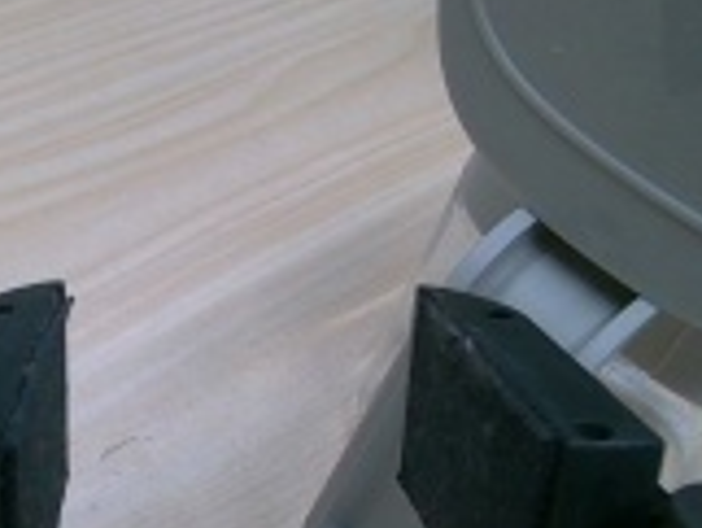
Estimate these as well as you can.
The distance between the camera and the spot at pixel column 616, row 456 comes out to 8.2 centimeters.
Along the camera's viewing axis, the spot at pixel column 294, row 364 is 22.7 centimeters out.
distance from the spot at pixel column 569, row 447 to the spot at pixel column 616, row 456 is roughly 0.4 centimeters
